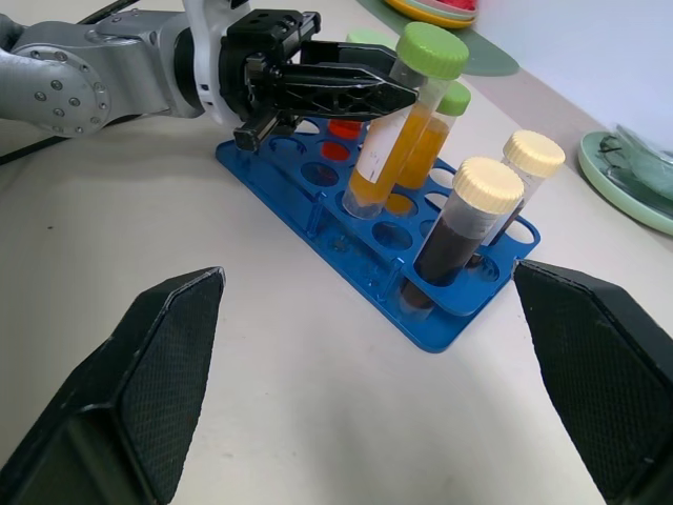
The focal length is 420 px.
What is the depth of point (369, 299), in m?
0.286
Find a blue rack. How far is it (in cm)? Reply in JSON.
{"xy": [300, 184], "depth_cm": 28.8}
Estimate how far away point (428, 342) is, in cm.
27.0
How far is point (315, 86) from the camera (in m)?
0.219
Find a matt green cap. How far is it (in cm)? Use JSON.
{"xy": [433, 52], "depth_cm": 20.4}
